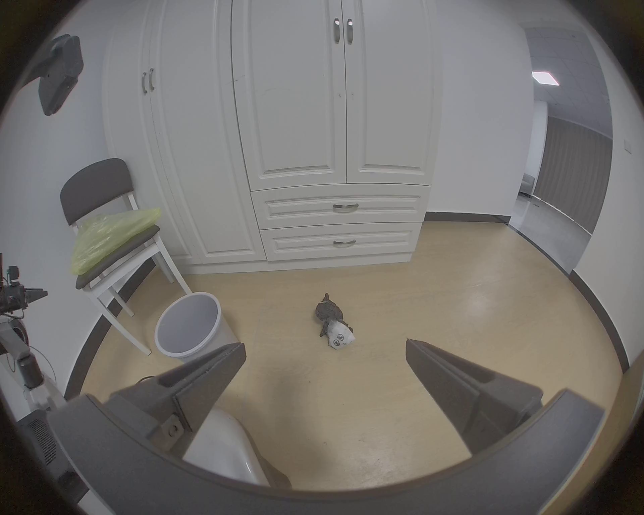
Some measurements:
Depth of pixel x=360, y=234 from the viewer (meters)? The camera is 0.817 meters from pixel x=360, y=234.
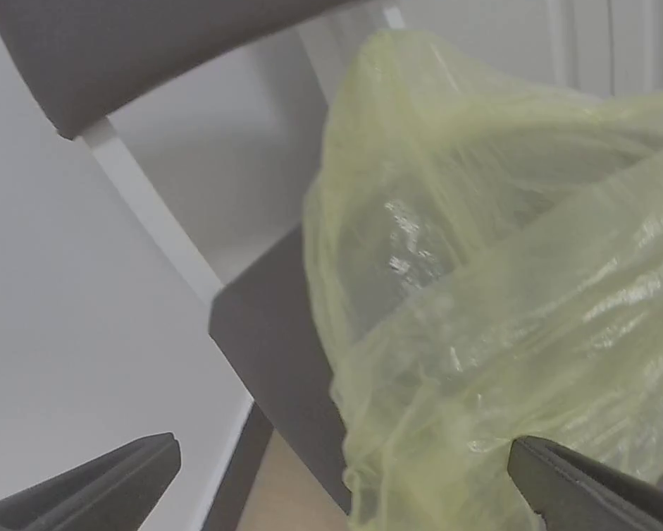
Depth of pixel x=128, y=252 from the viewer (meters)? The camera is 0.456 meters from pixel x=128, y=252.
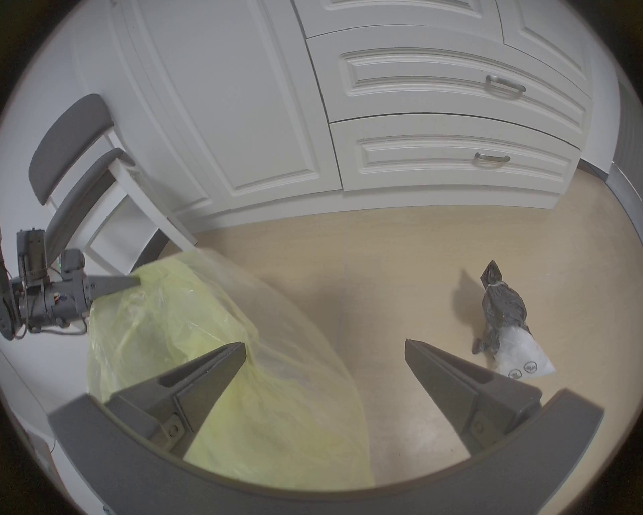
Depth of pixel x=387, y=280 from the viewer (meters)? The camera is 0.363 meters from pixel x=387, y=280.
